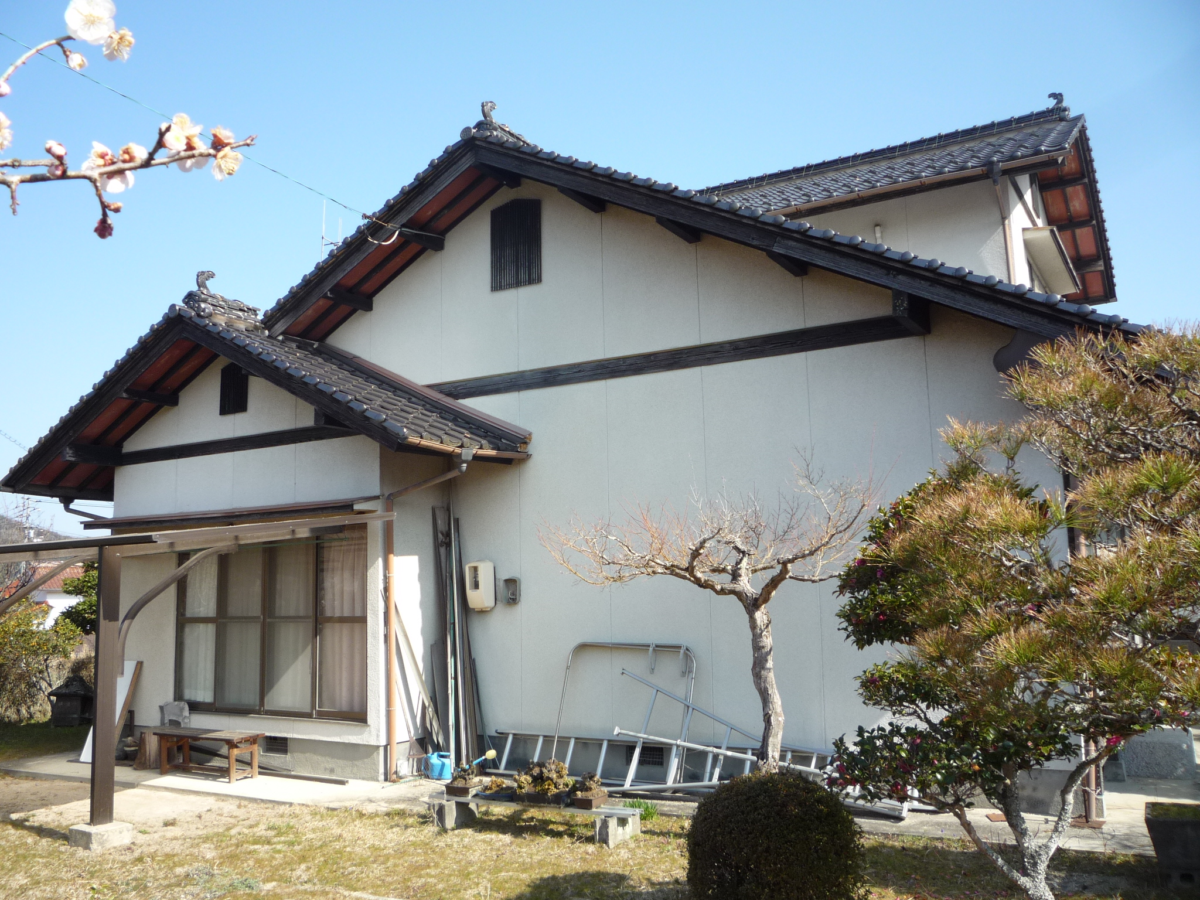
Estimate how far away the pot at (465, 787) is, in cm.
765.8
